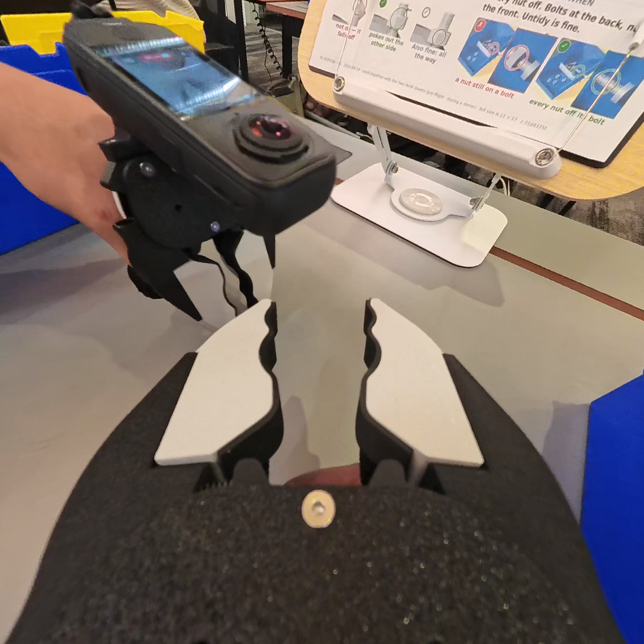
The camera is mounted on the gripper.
distance the stand located at 418,216 and the instruction sheet located at 488,52
Report lengths in centimeters. Answer in JSON.
Answer: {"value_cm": 16.7}
How far away from the viewer does the instruction sheet located at 488,52 sit? Report lengths in centimeters. Answer in JSON.
Answer: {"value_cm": 21.7}
So how far away from us is the stand located at 418,216 in this picture? Report lengths in centimeters. Answer in JSON.
Answer: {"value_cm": 36.8}
Depth of the spot at pixel 584,86 from the viewer? Report lengths in centimeters. Answer in JSON.
Answer: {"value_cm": 19.8}
How far apart are the spot at pixel 73,92 and the spot at pixel 552,205 in real space, point to point? Report lengths in centimeters. Answer in JSON.
Answer: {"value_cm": 263.2}
Are the camera and the spot at pixel 245,314 separated by more than 8 cm? Answer in JSON.
Answer: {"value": true}
Checking: how far is the spot at pixel 584,86 from the spot at pixel 614,517? Report lengths in centimeters. Answer in JSON.
Answer: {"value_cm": 29.0}
